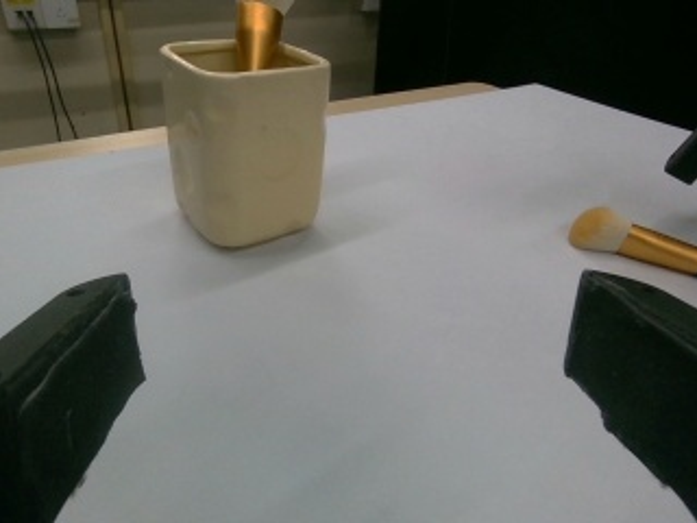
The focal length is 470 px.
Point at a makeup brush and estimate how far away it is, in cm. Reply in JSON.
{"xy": [604, 234], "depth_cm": 31.1}
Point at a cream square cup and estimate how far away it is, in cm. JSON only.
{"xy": [245, 116], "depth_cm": 24.6}
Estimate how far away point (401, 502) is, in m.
0.174
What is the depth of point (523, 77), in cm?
126.9
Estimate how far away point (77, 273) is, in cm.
27.2
